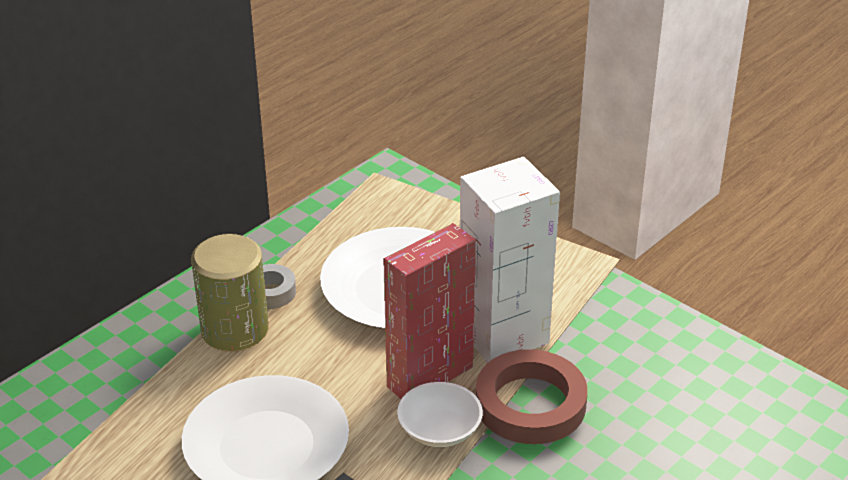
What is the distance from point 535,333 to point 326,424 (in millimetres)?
251

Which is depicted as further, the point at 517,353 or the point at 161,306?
the point at 161,306

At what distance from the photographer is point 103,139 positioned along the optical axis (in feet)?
5.960

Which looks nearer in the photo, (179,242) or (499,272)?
(499,272)

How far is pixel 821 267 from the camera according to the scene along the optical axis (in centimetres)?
285.8

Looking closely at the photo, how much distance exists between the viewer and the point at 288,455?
139.7 centimetres

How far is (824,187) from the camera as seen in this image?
3074 mm

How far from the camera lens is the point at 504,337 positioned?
4.882ft

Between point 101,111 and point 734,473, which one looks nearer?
point 734,473

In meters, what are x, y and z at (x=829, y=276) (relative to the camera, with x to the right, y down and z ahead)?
(0.817, 0.074, 2.835)

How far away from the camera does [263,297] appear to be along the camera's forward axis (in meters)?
1.507

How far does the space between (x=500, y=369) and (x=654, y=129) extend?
132.5 cm

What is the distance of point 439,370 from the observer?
57.58 inches

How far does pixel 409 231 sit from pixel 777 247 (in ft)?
4.792

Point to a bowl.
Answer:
(439,413)

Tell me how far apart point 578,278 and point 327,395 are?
13.68 inches

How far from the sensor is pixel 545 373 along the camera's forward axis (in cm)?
147.8

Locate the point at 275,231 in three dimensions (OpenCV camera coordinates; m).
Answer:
(-0.179, -0.010, 1.693)
